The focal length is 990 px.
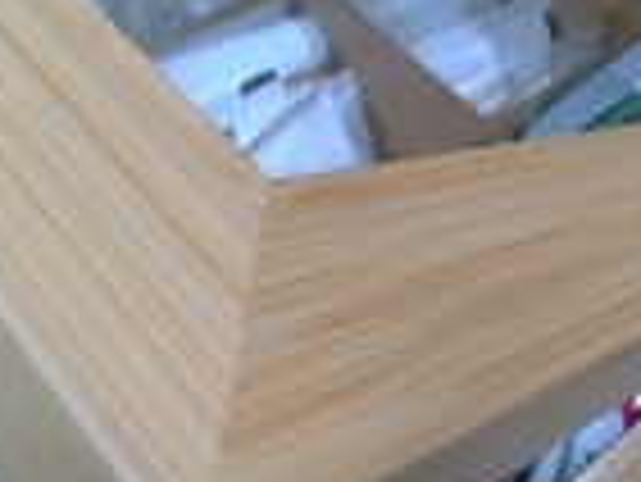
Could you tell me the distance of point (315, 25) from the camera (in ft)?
0.830

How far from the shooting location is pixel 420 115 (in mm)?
236

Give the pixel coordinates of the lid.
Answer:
(370, 325)

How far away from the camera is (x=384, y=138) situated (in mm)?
250

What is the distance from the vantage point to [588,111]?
0.744 feet

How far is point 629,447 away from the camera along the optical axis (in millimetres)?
172

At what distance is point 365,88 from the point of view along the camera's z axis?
248 mm

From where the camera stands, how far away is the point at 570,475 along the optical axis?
0.178m
